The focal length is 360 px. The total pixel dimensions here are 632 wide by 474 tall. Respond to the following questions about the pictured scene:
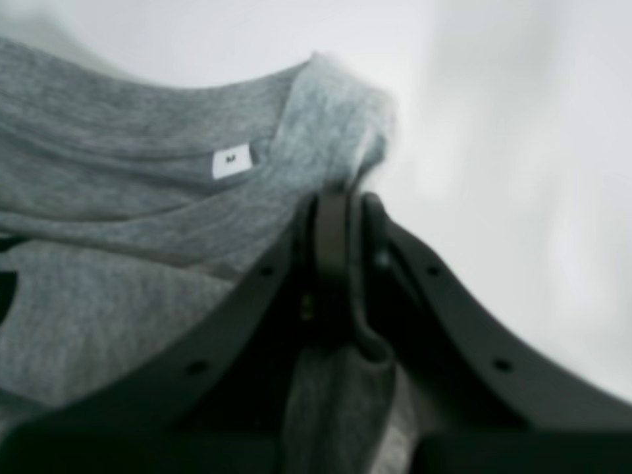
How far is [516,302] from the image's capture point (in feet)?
0.45

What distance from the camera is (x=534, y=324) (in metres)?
0.13

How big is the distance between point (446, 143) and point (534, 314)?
0.259ft

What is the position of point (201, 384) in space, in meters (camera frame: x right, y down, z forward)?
(-0.017, 0.022, 0.056)

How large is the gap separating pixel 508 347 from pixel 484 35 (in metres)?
0.15

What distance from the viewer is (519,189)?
144 mm

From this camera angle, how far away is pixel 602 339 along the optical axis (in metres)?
0.13

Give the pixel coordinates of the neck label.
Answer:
(232, 162)

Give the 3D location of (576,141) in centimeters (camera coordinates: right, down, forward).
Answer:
(11.0, -4.0, 14.2)

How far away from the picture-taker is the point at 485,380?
53mm

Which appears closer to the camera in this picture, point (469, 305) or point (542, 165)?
point (469, 305)

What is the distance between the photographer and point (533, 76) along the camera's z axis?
0.15 m

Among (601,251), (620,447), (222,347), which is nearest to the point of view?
(620,447)

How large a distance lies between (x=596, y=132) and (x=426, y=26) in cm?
8.7

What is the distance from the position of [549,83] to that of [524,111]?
0.02 m

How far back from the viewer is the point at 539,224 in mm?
140

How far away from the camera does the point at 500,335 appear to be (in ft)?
0.21
